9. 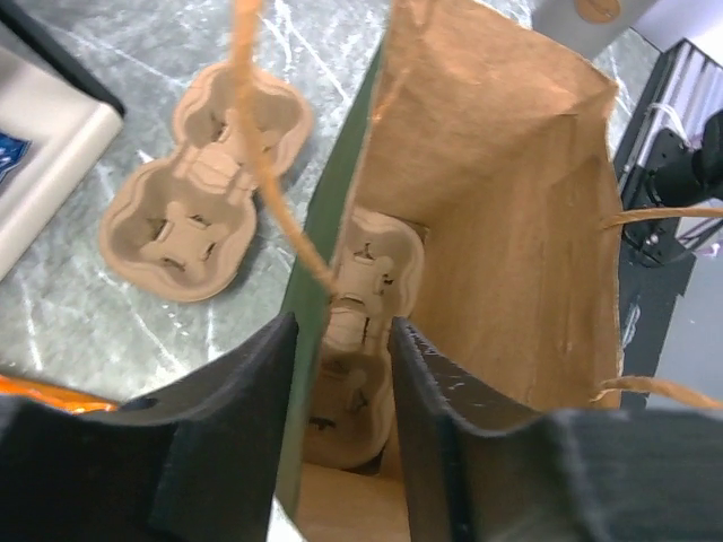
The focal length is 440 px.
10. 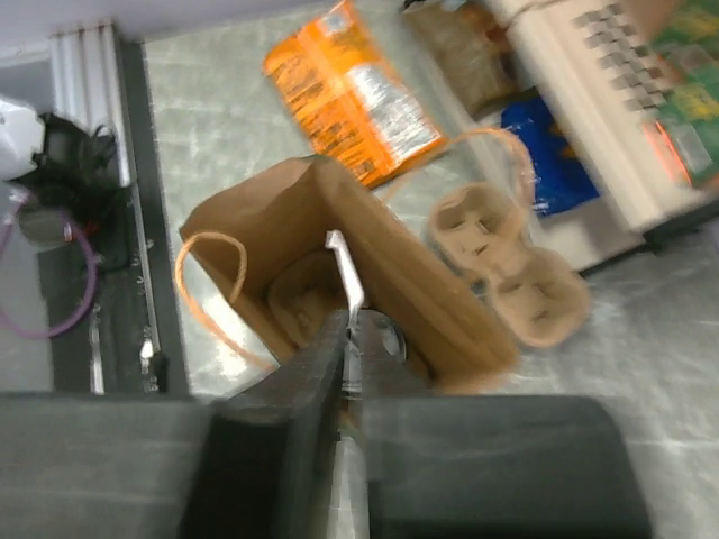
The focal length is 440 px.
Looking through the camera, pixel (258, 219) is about 14 inches away.
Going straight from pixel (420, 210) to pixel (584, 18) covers 11 inches.
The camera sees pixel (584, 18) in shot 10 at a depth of 16 inches.
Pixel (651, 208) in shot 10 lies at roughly 14 inches from the camera.
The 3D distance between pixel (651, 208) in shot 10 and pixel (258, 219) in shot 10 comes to 12 inches.
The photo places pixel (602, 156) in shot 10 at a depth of 15 inches.
